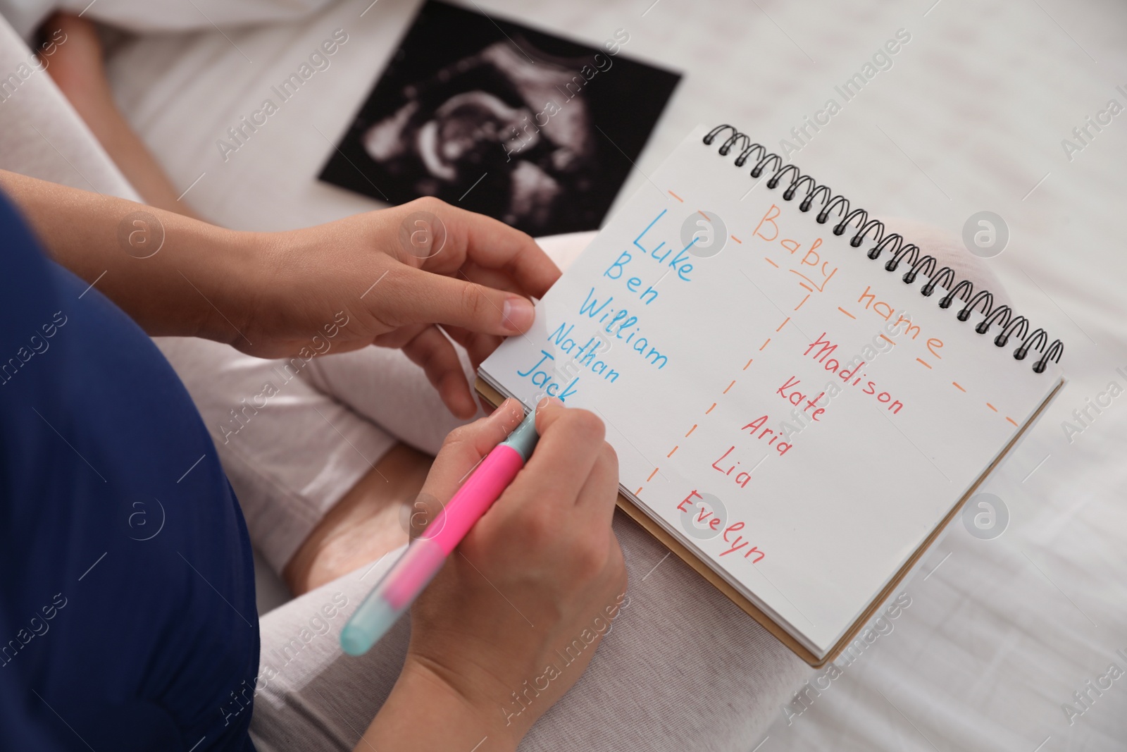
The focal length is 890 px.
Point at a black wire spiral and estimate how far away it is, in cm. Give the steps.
Position in the image: (894, 249)
Edge pixels: (711, 131), (1059, 361)
Size in the image = √((1059 − 711)² + (361 − 131)²) = 417 px
Real size ≈ 14.4 cm
Depth = focal length × real size / size in the image = 890 × 14.4 / 417 = 30.7 cm
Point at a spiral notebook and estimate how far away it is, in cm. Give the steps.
Position in the image: (781, 383)
Edge pixels: (592, 242), (957, 509)
Size in the image = √((957 − 592)² + (509 − 242)²) = 452 px
Real size ≈ 15.2 cm
Depth = focal length × real size / size in the image = 890 × 15.2 / 452 = 29.9 cm
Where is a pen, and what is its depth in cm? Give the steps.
Position in the image: (437, 541)
Edge pixels: (345, 652), (534, 411)
Size in the image = √((534 − 345)² + (652 − 411)²) = 306 px
Real size ≈ 8.8 cm
Depth = focal length × real size / size in the image = 890 × 8.8 / 306 = 25.6 cm
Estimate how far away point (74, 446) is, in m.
0.240
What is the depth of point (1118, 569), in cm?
35.4
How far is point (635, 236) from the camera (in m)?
0.326
